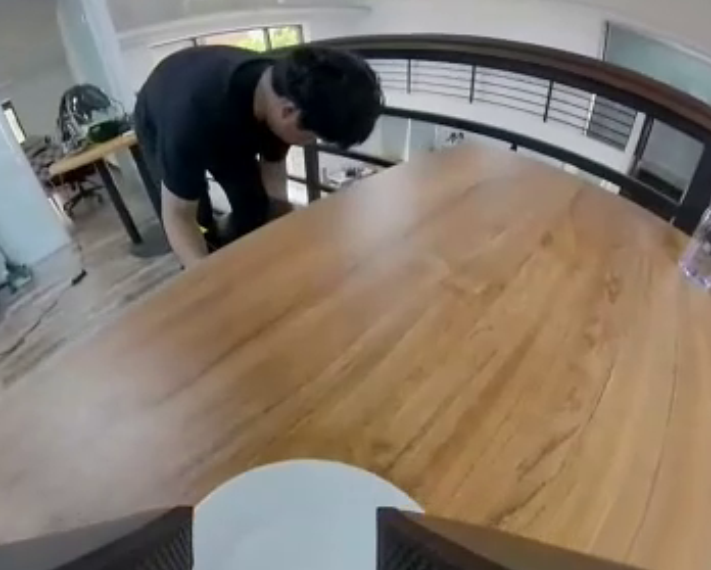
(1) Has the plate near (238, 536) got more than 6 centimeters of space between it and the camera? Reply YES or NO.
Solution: YES.
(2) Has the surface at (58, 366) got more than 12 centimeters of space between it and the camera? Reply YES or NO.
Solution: YES.
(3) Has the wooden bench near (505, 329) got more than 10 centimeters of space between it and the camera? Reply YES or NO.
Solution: YES.
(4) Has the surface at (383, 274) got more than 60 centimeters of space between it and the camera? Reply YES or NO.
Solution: NO.
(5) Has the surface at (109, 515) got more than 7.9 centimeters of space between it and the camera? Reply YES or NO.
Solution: YES.
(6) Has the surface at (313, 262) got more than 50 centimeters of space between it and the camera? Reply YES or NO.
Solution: NO.
